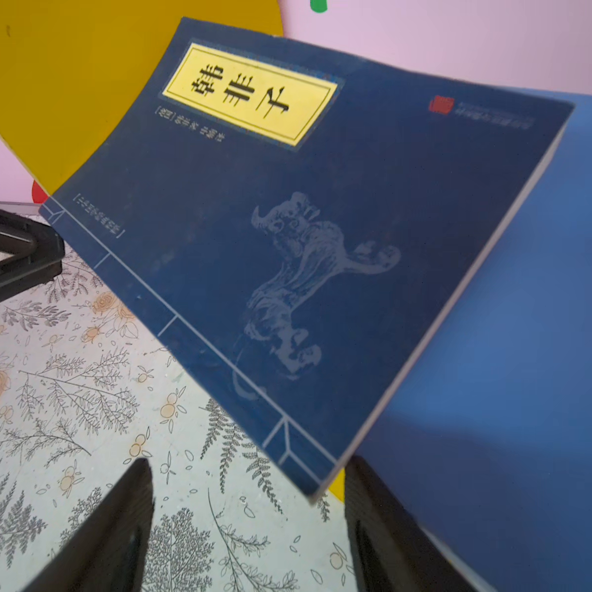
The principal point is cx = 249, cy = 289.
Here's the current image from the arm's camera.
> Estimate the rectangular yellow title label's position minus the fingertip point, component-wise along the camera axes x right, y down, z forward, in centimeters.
0.1, -13.1, 5.4
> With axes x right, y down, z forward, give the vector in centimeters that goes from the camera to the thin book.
1.5, -1.4, 11.3
